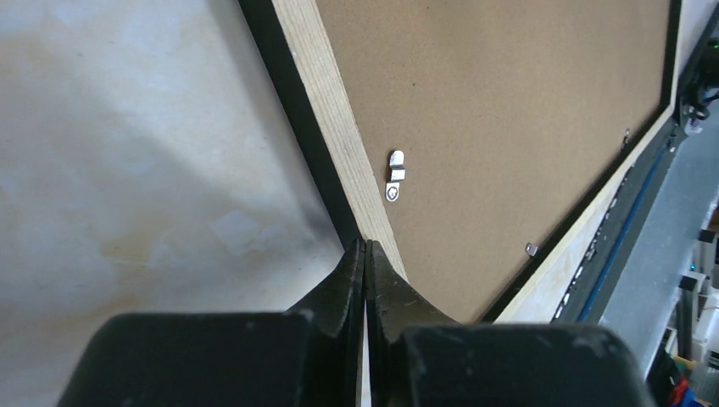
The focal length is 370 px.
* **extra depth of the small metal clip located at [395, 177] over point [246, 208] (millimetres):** 30
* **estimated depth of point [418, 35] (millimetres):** 159
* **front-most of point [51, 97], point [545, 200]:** point [51, 97]
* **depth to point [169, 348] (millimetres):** 31
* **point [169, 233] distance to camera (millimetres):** 121
